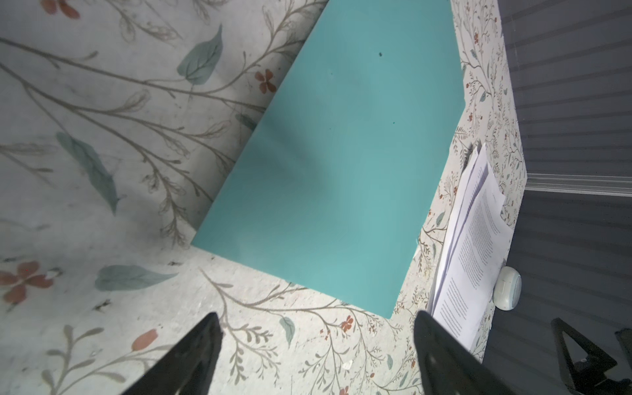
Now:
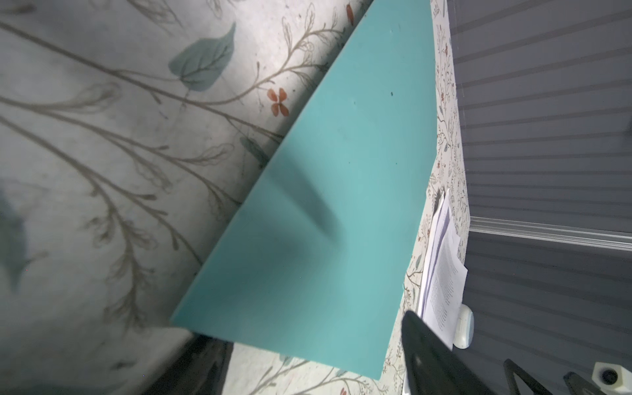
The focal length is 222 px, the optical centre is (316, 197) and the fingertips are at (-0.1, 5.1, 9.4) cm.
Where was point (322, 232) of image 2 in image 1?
[314, 182]
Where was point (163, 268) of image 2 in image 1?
[191, 208]
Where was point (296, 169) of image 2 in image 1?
[281, 133]
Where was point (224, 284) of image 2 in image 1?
[231, 219]
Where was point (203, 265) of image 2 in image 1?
[212, 204]
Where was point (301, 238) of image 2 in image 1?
[294, 185]
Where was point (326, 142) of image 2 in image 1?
[309, 110]
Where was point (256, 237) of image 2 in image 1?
[252, 187]
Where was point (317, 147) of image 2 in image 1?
[301, 115]
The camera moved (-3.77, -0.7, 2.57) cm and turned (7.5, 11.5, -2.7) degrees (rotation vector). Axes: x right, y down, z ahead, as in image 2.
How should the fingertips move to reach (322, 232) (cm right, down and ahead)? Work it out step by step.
Same point in image 1: (314, 182)
Lens distortion: small
Corrected for the turn = (314, 182) rotated by (-7.5, -11.5, 2.7) degrees = (269, 210)
Shift in x = 269 − 322 = -53 px
Pixels from centre = 269 − 316 = -47 px
Depth = (focal length × move right − pixels from centre × move ahead) / shift = (222 × (-3.77) − (-47) × 2.57) / (-53) = (-836.94 − (-120.79)) / (-53) = -716.15 / (-53) = 13.5 cm
Right of the camera = (x − centre x) × depth / focal length = (322 − 316) × 13.5 / 222 = 0.4 cm
Down from the camera = (y − centre y) × depth / focal length = (232 − 197) × 13.5 / 222 = 2.1 cm
From the fingertips = (right, down, depth) − fingertips = (0.4, 2.1, 13.5) − (-0.1, 5.1, 9.4) = (0.5, -3.0, 4.1) cm
Would closing now pinch that exact spot? no
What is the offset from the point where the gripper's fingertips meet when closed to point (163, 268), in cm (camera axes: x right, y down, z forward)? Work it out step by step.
Same point in image 1: (191, 208)
Lens distortion: small
Corrected for the turn = (191, 208) rotated by (-7.5, -11.5, 2.7) degrees = (120, 233)
Shift in x = 120 − 163 = -43 px
Pixels from centre = 120 − 316 = -196 px
Depth = (focal length × move right − pixels from centre × move ahead) / shift = (222 × (-3.77) − (-196) × 2.57) / (-43) = (-836.94 − (-503.72)) / (-43) = -333.22 / (-43) = 7.7 cm
Right of the camera ≈ -5.3 cm
Down from the camera ≈ 2.3 cm
From the fingertips = (right, down, depth) − fingertips = (-5.3, 2.3, 7.7) − (-0.1, 5.1, 9.4) = (-5.2, -2.8, -1.7) cm
Would closing now pinch that exact spot? no
